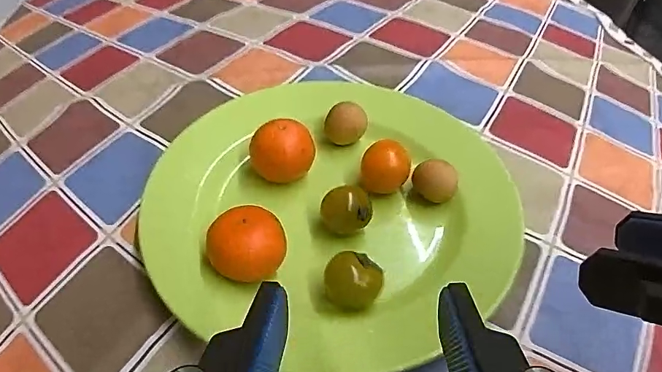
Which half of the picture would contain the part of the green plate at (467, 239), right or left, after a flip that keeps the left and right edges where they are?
right

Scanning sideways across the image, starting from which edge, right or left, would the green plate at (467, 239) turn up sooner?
right

